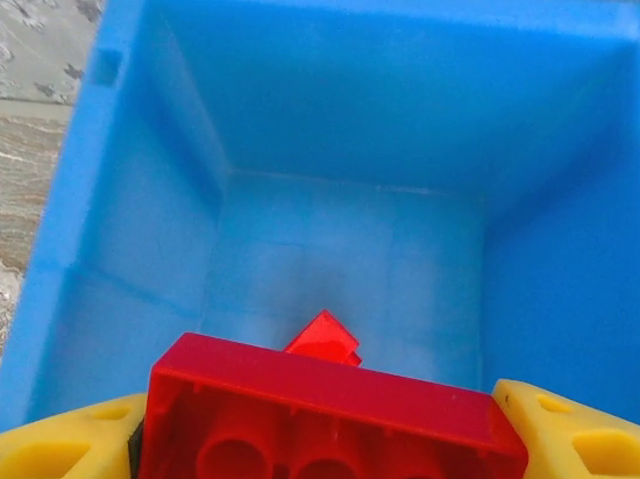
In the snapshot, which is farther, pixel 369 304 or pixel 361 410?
pixel 369 304

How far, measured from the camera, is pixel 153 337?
152 mm

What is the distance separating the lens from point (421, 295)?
0.207 m

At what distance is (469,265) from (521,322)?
0.157 feet

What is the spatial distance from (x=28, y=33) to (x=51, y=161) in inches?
2.39

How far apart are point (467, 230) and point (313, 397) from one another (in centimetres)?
16.6

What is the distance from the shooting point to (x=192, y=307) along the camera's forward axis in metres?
0.191

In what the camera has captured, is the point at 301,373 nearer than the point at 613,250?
Yes

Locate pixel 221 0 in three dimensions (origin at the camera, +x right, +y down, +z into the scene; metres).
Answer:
(-0.027, -0.066, 0.125)

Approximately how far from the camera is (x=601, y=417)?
7.0cm

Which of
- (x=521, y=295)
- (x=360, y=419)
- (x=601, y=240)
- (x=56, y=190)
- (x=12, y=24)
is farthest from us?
(x=12, y=24)

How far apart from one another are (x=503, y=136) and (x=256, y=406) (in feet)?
0.479

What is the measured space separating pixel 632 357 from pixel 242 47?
137 mm

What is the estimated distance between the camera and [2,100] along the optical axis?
0.797 ft

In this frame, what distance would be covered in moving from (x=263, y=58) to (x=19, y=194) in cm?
15.9

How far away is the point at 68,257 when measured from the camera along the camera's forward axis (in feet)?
0.337

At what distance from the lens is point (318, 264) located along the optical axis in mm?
211

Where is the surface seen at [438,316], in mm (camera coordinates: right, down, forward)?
(53, 35, 205)

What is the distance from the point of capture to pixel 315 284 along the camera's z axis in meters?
0.209

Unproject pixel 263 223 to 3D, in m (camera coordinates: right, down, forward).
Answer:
(-0.027, -0.007, 0.216)

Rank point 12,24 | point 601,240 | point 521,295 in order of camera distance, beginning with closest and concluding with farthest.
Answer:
point 601,240
point 521,295
point 12,24

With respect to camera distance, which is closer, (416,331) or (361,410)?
(361,410)

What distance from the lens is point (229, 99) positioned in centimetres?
16.9
